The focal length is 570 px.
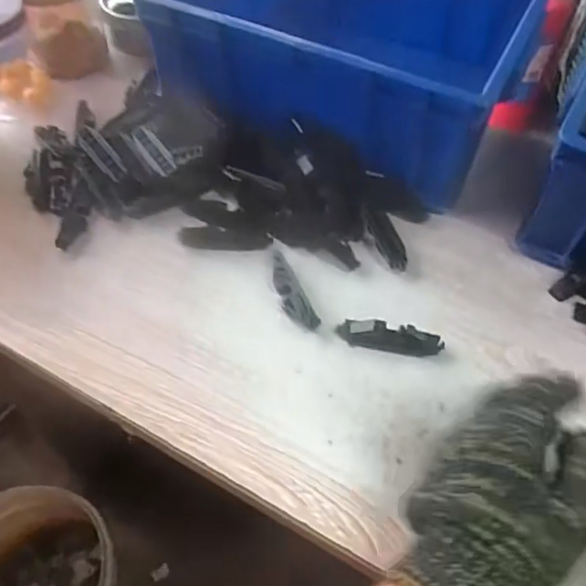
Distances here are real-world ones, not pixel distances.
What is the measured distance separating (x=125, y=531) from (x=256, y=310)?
0.78 m

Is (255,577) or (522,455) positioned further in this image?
(255,577)

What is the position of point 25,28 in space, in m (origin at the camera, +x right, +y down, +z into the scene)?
(-0.267, -0.263, 0.567)

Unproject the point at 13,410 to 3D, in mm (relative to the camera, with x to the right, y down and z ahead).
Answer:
(-574, 240, 1168)

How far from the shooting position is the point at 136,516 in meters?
1.06

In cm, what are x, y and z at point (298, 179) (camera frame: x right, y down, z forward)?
(0.5, -10.3, 51.7)

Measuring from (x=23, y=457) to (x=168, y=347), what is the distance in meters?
0.89

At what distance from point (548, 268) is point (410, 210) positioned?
0.425 feet

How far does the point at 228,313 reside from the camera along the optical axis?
468 millimetres

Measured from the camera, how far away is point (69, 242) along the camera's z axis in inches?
20.09

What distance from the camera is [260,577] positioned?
102.8 centimetres

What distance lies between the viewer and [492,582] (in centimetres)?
28.1

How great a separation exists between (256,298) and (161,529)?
761 mm

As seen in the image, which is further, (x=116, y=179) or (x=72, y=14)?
(x=72, y=14)

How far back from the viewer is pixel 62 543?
1022 mm

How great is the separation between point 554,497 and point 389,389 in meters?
0.15

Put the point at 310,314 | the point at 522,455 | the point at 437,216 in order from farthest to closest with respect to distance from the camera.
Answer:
the point at 437,216
the point at 310,314
the point at 522,455

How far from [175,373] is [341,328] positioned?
134 millimetres

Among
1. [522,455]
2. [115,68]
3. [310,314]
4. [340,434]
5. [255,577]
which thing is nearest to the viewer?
[522,455]

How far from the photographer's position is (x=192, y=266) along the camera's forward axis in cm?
49.7

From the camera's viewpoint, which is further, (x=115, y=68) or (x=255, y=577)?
(x=255, y=577)

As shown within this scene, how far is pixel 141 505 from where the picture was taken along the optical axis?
1.07 meters

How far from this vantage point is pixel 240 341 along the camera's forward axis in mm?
452
